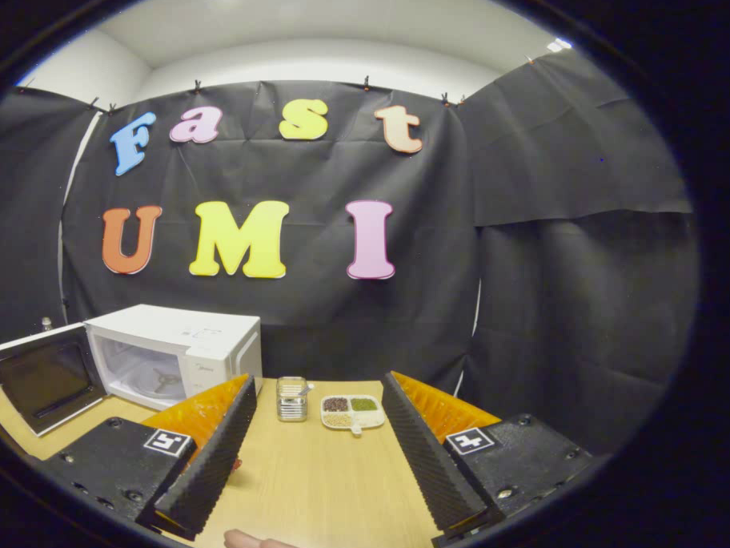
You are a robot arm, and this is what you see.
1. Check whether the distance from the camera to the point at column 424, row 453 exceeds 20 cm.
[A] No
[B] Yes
[A]
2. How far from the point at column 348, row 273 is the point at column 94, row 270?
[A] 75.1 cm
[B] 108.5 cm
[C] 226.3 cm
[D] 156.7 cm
[B]
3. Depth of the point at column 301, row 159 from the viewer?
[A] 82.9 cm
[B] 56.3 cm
[A]
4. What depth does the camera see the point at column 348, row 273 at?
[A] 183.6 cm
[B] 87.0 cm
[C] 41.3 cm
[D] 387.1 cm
[B]
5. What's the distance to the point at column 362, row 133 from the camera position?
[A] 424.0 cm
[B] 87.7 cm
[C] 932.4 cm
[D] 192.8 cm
[B]
